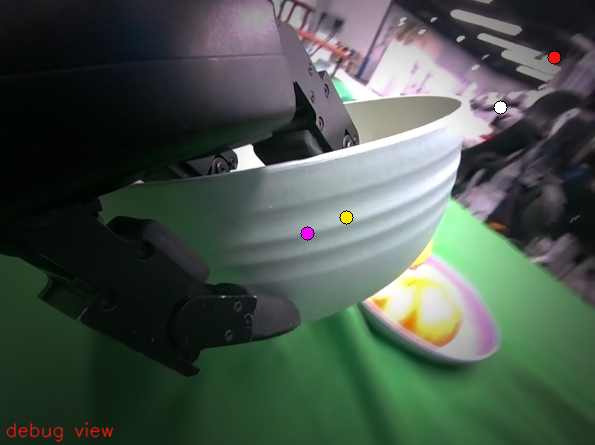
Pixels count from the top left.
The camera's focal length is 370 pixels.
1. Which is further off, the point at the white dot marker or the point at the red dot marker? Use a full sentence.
Of the two, the point at the white dot marker and the point at the red dot marker, the farther is the point at the red dot marker.
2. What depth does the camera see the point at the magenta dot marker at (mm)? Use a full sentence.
The point at the magenta dot marker lies at roughly 94 millimetres from the camera.
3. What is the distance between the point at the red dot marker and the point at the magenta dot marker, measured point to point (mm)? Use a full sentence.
Going straight from the point at the red dot marker to the point at the magenta dot marker covers 5451 millimetres.
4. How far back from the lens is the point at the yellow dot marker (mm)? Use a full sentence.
The photo places the point at the yellow dot marker at a depth of 94 millimetres.
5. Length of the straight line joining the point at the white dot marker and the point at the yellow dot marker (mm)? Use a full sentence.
The actual distance between the point at the white dot marker and the point at the yellow dot marker is close to 2609 millimetres.
